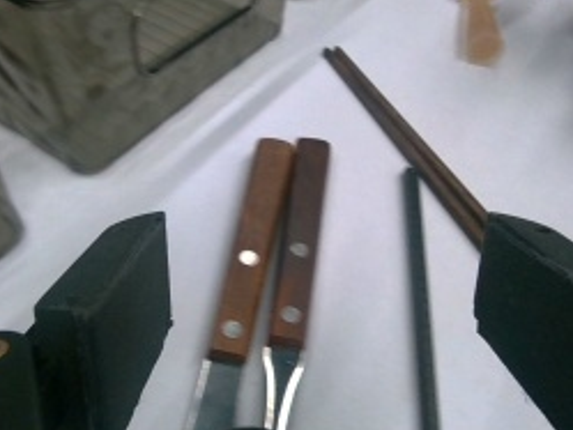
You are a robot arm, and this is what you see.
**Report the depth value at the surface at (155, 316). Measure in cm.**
About 9.1 centimetres

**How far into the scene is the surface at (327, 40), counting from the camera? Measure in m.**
About 0.290 metres

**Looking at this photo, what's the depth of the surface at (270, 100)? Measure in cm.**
About 25.0 centimetres

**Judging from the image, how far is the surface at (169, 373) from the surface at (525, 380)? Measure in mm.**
About 112 millimetres

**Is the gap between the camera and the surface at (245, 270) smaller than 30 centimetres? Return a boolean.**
True

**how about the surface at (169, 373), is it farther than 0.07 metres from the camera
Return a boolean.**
True

